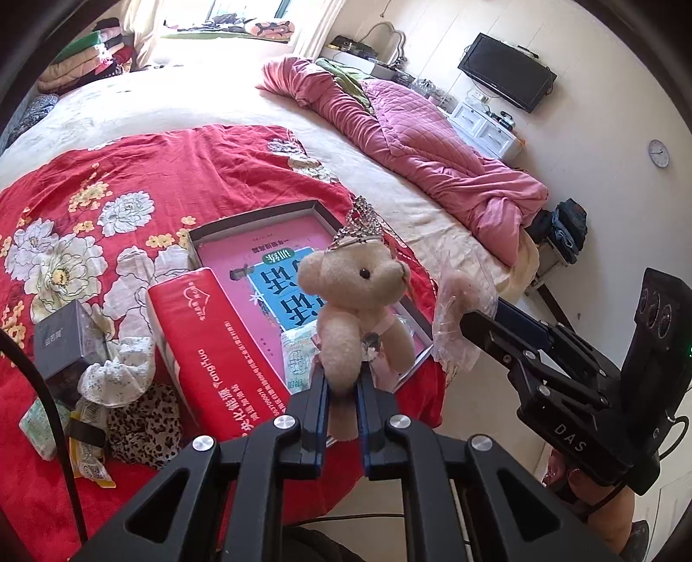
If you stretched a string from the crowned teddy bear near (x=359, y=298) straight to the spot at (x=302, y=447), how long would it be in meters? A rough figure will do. 0.07
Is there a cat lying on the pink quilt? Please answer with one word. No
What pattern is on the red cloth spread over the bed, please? White and yellow flowers
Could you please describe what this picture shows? A black gripper holds a small teddy bear wearing a tiara above a bed with a red floral cover, boxes and small items, while a hand holds another black device on the right.
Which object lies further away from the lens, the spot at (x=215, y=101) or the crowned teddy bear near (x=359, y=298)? spot at (x=215, y=101)
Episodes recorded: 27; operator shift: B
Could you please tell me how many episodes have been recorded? 27 episodes have been recorded.
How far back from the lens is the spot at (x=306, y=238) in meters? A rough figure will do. 0.40
